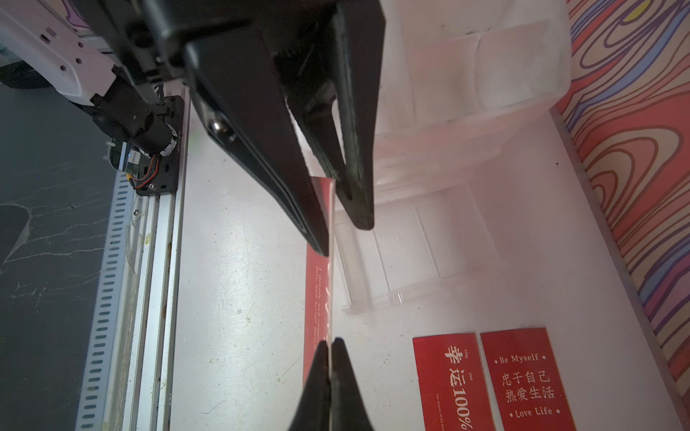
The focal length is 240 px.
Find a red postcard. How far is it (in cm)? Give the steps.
Position in the image: (523, 370)
Edge pixels: (494, 391), (558, 373)
Apparent size = √((558 − 494)² + (391 − 373)²) = 66 px
Real size ≈ 9.6 cm
Distance = focal length × real size ÷ apparent size = 240 × 9.6 ÷ 66 = 34.9 cm
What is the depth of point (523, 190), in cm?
42.5
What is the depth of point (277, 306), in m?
0.386
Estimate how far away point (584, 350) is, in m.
0.355
